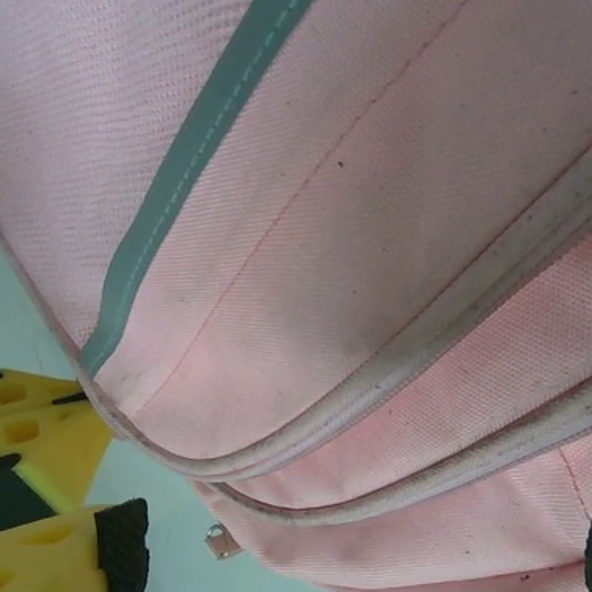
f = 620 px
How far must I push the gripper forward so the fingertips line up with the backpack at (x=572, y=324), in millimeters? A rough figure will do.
33 mm

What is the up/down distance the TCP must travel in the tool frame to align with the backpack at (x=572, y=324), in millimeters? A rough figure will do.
20 mm up

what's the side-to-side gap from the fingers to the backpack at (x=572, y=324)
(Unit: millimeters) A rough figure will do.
38 mm right

